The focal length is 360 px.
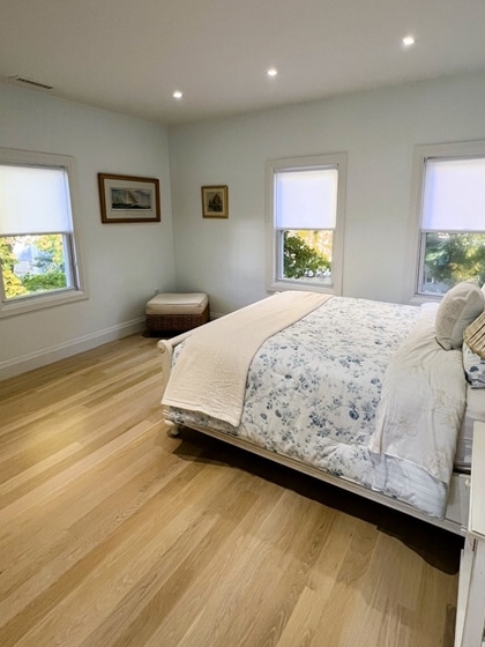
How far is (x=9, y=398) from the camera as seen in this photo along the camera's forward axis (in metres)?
3.22

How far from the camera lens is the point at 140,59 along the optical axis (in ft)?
8.14

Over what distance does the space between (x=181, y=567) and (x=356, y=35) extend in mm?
3084

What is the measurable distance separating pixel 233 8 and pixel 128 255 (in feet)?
10.1

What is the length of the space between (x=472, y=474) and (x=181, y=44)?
2.82 metres

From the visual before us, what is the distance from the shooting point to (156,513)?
2.01 m

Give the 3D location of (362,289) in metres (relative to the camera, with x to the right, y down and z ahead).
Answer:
(1.26, -0.38, 3.70)

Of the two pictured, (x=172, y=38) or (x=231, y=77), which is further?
(x=231, y=77)

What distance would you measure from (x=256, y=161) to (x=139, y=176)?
4.85 feet

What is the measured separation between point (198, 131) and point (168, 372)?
320 cm

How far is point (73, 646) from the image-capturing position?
4.80 feet

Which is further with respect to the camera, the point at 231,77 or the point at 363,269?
the point at 363,269

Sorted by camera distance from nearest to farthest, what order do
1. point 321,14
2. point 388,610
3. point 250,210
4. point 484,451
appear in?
point 484,451 → point 388,610 → point 321,14 → point 250,210

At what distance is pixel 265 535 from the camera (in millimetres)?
1859

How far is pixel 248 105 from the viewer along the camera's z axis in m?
3.59

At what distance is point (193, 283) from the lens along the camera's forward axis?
16.4 ft

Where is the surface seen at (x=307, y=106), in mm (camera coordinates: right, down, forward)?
(676, -2250, 3459)

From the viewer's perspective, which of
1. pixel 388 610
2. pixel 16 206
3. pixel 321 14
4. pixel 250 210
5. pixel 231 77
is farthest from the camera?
pixel 250 210

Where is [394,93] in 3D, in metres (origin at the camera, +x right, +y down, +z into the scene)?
(1.39, -2.12, 3.01)

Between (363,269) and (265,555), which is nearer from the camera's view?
(265,555)

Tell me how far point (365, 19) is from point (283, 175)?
2010mm

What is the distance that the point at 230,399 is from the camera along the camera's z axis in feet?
7.12

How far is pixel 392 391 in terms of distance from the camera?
5.62 feet
